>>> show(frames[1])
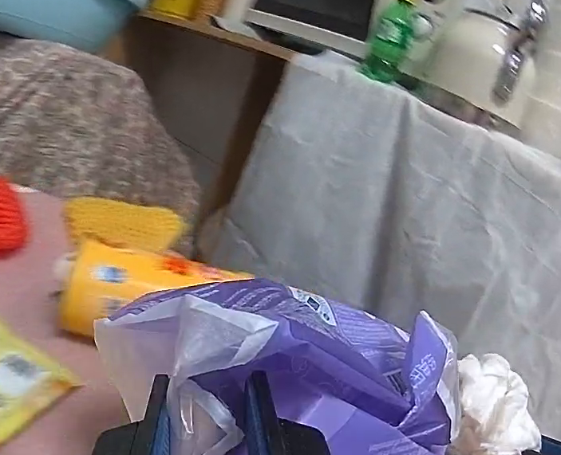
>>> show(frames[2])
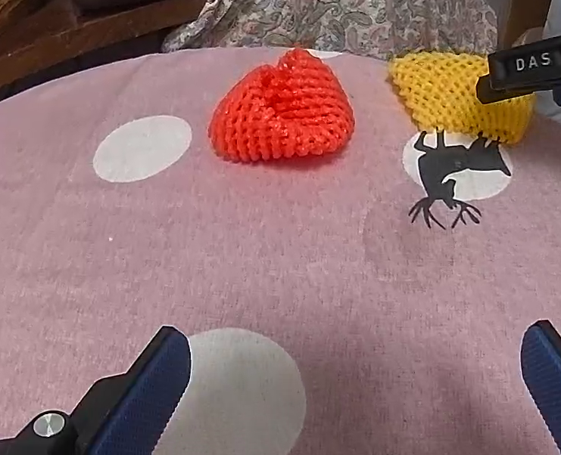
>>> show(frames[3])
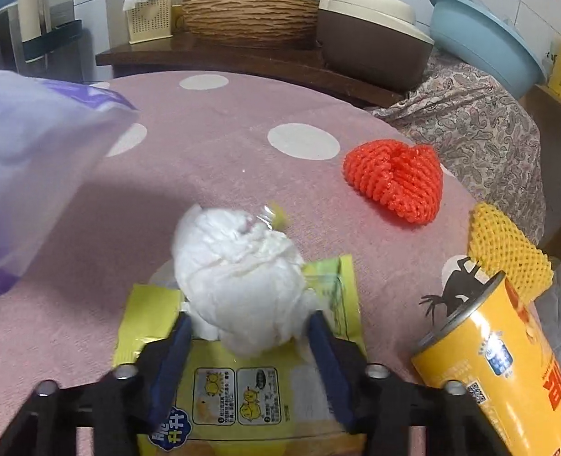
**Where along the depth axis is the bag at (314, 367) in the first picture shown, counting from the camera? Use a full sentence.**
In camera coordinates, the bag at (314, 367) in the first picture shown has a depth of 4.5 in.

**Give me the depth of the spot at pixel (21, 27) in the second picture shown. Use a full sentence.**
The camera is separated from the spot at pixel (21, 27) in the second picture shown by 21.1 in.

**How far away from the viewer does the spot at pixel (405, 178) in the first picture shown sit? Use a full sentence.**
Seen from the camera, the spot at pixel (405, 178) in the first picture shown lies at a depth of 26.7 in.

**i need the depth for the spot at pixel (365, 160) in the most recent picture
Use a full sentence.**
The image puts the spot at pixel (365, 160) in the most recent picture at a depth of 7.7 in.

